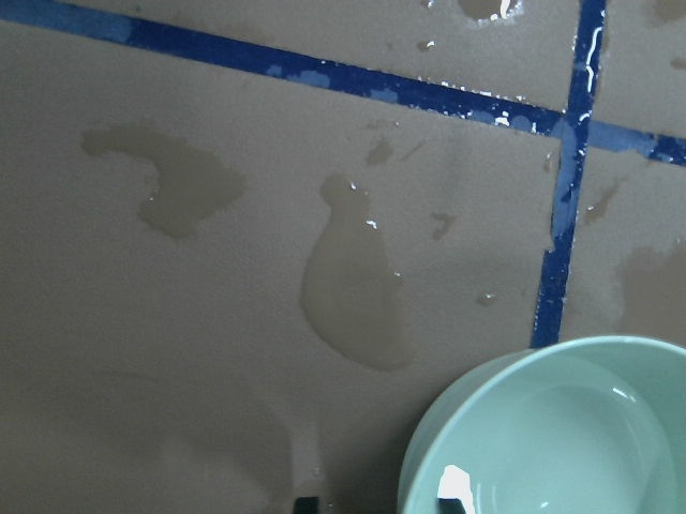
- Tell me how far into the scene the surface at 178,49 sits, measured from the camera. Report lengths in cm. Leave out the unit.
= 16.3
- Tell me the distance from the viewpoint to the surface at 73,220. Report lengths in cm. Leave out the unit.
= 15.9
- Could you estimate how far the surface at 579,483 is from the camera, in cm? Leave out the unit.
= 17.2
- In three-dimensional space, how far apart are the surface at 178,49 and the surface at 467,152, in cm? Leave out the unit.
= 10.3
